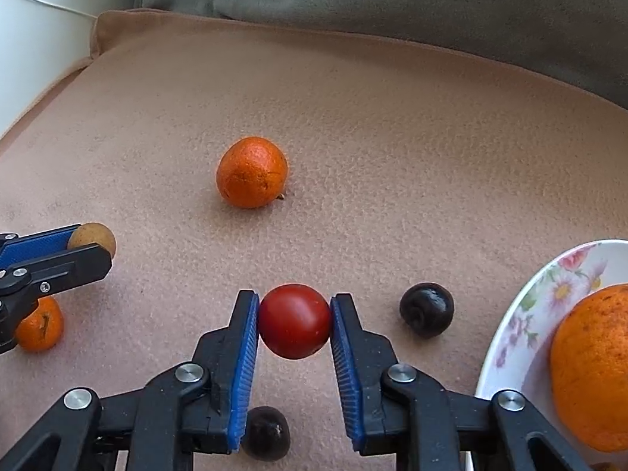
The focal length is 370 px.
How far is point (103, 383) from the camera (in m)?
0.16
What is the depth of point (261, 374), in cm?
15.3
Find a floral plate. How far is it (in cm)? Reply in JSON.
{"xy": [517, 359], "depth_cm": 11.7}
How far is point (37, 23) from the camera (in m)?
0.30
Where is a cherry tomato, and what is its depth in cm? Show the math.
Location: (292, 314)
Endpoints: (267, 294), (320, 347)
Size in pixels = sqrt((320 - 267)^2 + (347 - 294)^2) = 75 px
Physical size ≈ 2.3 cm
Depth = focal length * physical size / size in pixels = 370 * 2.3 / 75 = 11.3 cm
